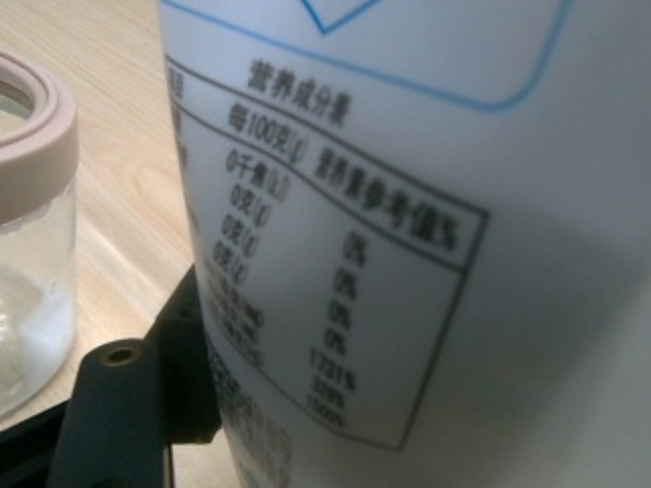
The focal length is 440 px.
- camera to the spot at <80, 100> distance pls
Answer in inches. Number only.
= 11.8
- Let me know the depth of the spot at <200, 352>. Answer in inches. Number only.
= 3.1
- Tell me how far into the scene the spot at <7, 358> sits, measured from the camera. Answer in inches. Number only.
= 4.9
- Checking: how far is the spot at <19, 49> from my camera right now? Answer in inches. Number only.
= 12.8
